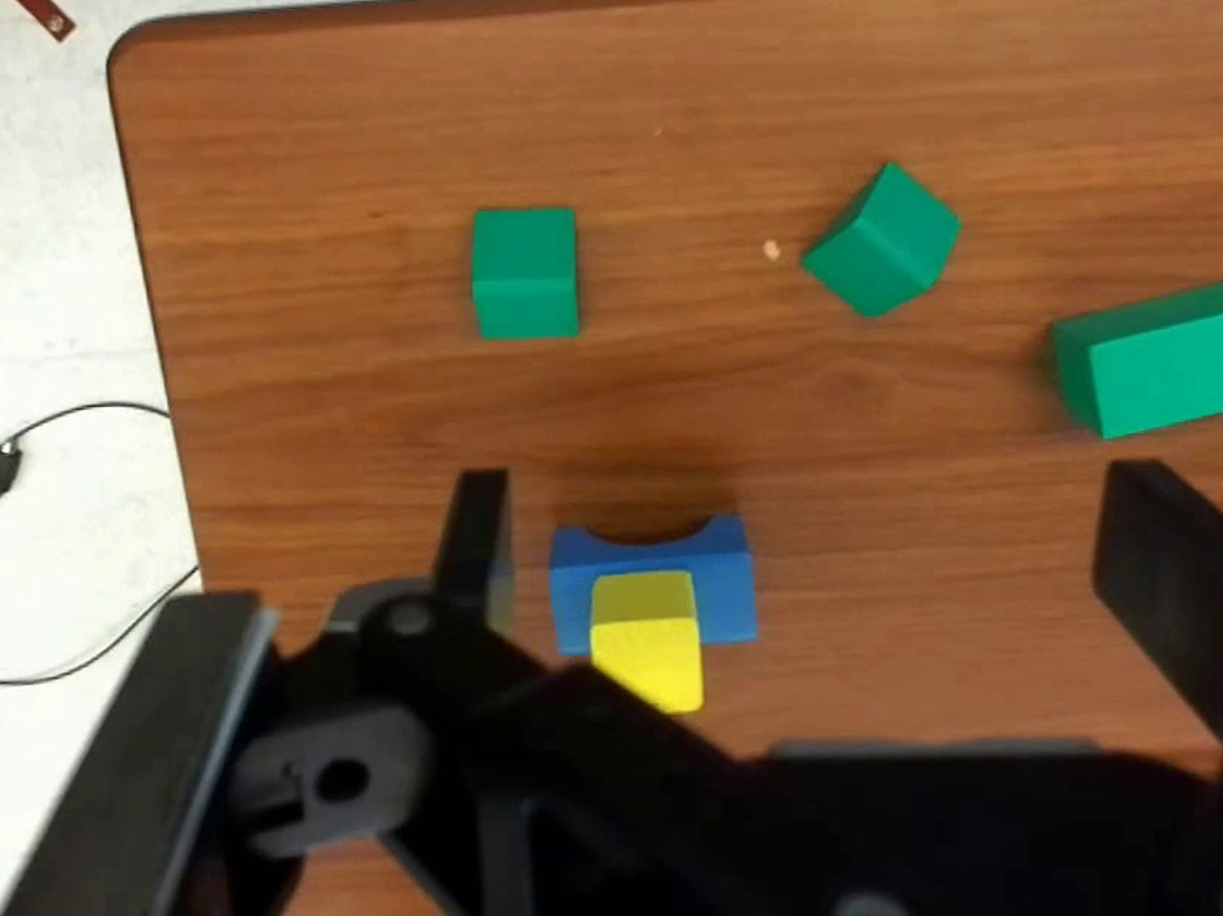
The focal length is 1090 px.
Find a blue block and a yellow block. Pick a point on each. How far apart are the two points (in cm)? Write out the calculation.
Blue block: pixel (708, 555), depth ~ 31.9 cm
Yellow block: pixel (643, 603), depth ~ 29.9 cm
Gap across the image ~ 2.2 cm
Depth gap = 31.9 - 29.9 = 2.0 cm
Distance = sqrt(gap across the image**2 + depth gap**2) = sqrt(2.2**2 + 2.0**2) = 3.0 cm
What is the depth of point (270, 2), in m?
0.969
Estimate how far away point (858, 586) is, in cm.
35.4
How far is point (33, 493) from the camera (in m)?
1.139
